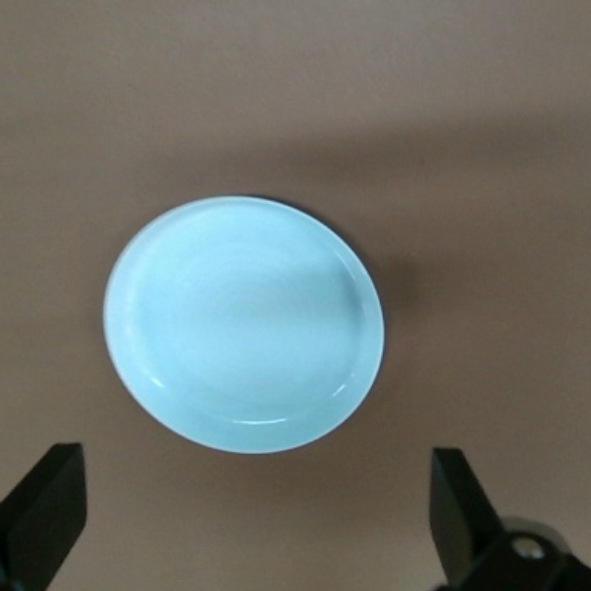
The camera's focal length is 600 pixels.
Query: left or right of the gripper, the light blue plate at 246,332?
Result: Left
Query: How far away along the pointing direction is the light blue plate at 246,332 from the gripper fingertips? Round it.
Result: 24 cm
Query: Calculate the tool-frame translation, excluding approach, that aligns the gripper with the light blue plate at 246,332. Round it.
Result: Left: 3 cm, down: 3 cm
